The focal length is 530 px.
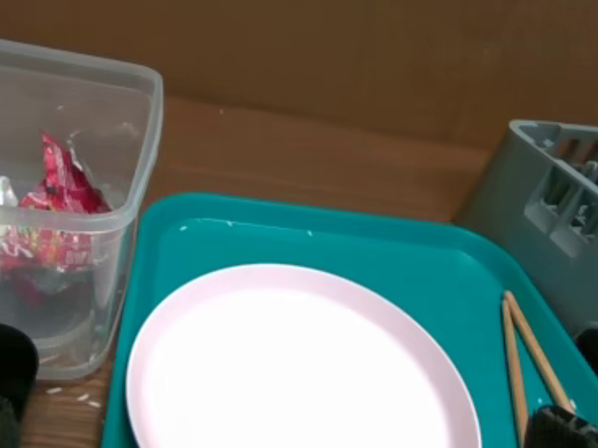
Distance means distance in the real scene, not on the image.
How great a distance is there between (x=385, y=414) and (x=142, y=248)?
0.188 m

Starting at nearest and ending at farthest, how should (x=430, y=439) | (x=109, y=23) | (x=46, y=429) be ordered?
(x=46, y=429) → (x=430, y=439) → (x=109, y=23)

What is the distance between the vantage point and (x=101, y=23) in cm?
54.6

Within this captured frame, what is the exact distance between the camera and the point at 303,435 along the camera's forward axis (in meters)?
0.270

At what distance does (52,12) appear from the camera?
0.536m

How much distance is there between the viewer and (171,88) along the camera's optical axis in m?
0.592

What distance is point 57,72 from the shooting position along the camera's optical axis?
0.343 m

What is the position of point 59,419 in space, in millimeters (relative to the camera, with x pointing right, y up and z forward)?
(-117, -95, 249)

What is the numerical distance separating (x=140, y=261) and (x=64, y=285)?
0.359ft

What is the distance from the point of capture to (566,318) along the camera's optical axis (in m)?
0.402

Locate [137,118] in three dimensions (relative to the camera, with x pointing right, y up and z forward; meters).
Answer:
(-0.111, 0.072, 0.360)

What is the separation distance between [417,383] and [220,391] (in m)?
0.116

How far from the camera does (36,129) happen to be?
1.196 feet

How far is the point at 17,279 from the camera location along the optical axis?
0.230 m

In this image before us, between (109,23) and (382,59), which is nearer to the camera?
(109,23)

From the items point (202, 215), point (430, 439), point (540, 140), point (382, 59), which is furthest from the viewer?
point (382, 59)

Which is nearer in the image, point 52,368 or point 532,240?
point 52,368

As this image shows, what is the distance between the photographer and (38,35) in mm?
546

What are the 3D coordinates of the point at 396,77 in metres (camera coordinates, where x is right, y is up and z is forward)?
(0.111, 0.167, 0.614)

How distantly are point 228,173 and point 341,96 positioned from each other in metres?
0.203

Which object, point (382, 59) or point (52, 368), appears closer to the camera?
point (52, 368)

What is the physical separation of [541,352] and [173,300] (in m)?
0.254

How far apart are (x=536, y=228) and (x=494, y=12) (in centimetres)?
28.0
